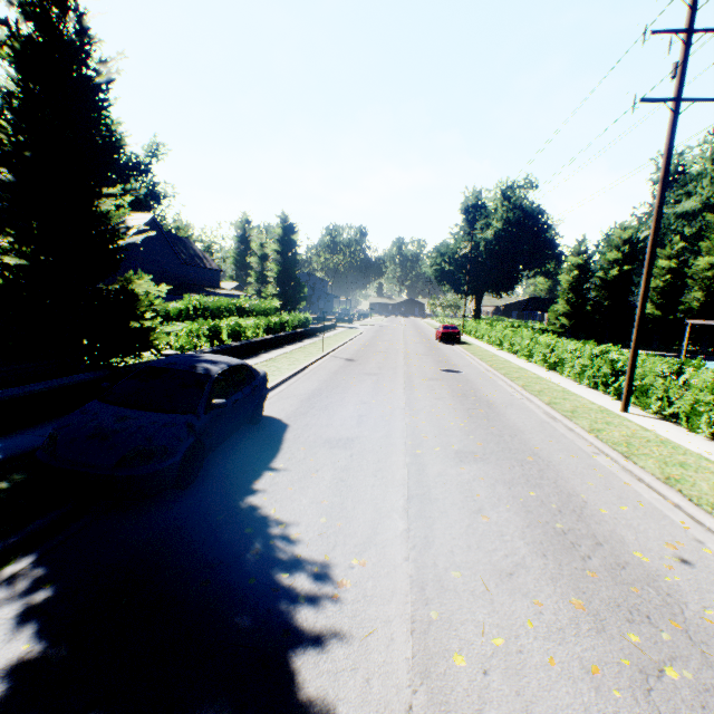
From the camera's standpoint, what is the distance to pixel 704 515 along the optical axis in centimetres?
535

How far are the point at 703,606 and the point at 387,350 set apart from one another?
20631mm

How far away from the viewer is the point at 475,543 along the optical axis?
4.55 m

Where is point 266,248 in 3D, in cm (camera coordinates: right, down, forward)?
(-1821, -2179, 7150)

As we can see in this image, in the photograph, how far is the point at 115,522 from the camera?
180 inches

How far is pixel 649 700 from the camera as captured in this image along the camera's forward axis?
2.79 meters

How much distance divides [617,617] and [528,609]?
0.88m

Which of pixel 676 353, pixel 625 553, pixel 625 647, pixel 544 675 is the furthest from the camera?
pixel 676 353

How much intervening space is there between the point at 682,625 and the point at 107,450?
22.1 ft

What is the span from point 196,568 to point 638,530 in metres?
5.86

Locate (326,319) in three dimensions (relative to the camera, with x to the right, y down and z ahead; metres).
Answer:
(-4.83, -5.89, 56.25)

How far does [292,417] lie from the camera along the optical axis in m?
9.10

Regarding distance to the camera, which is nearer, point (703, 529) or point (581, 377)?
point (703, 529)

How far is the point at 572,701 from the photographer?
9.02 feet

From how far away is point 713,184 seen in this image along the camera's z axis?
42.9 m

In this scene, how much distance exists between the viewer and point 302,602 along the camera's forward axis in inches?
138

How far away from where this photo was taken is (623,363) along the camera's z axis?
42.2ft

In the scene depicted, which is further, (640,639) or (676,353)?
(676,353)

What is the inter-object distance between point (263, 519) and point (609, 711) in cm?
383

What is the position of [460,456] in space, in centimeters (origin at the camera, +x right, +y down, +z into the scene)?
(209, 203, 724)

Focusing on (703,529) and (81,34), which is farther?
(81,34)

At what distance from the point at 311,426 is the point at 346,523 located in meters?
3.87

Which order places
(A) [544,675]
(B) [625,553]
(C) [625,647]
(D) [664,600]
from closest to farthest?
(A) [544,675] < (C) [625,647] < (D) [664,600] < (B) [625,553]
